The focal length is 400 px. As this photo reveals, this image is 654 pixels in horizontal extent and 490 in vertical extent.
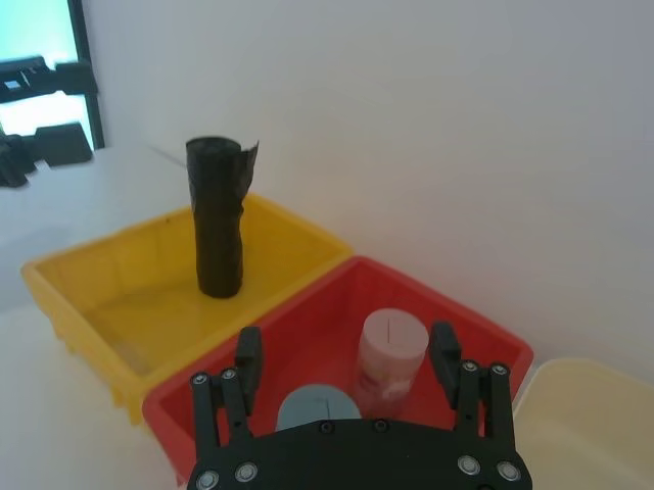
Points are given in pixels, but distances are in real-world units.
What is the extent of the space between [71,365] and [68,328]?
51mm

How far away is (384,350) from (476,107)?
210 millimetres

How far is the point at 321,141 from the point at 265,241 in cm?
13.6

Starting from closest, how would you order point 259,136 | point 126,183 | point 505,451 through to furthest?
point 505,451 → point 259,136 → point 126,183

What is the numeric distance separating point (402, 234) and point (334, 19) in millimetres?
221

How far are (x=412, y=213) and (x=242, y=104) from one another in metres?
0.272

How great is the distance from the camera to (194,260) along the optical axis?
47.9 cm

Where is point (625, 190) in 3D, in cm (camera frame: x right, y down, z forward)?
(21.4, -3.9, 28.2)

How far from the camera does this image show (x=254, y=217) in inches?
19.24

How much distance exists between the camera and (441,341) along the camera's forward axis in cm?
15.6

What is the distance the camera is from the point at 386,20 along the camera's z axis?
1.147 ft

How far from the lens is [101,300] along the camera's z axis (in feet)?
1.374

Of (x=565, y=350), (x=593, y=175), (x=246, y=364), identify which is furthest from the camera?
(x=565, y=350)

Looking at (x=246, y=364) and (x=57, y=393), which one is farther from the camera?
(x=57, y=393)

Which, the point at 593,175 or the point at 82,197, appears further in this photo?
the point at 82,197

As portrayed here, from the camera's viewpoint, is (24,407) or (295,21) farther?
(295,21)

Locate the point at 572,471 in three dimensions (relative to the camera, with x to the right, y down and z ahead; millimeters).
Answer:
(191, 173, 305)

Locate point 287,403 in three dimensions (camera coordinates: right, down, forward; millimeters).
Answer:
(-22, 96, 243)

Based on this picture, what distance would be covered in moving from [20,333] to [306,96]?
1.211 ft

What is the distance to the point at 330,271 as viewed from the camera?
39.7 cm

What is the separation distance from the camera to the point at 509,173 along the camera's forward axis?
332 mm

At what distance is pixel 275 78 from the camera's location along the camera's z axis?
464mm

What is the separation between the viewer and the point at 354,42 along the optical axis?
0.378 m
